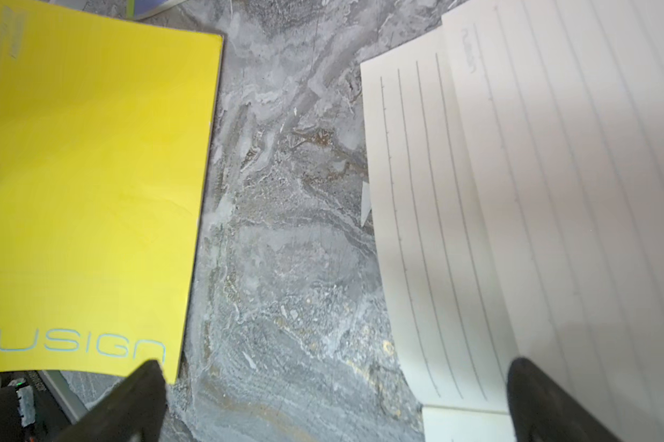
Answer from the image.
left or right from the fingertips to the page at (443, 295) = right
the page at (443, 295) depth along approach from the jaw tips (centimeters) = 4.5
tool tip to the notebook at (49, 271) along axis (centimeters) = 10.2
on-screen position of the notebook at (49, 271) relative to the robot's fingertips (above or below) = above
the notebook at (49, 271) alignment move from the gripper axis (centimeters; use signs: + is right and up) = -17.2, -5.3
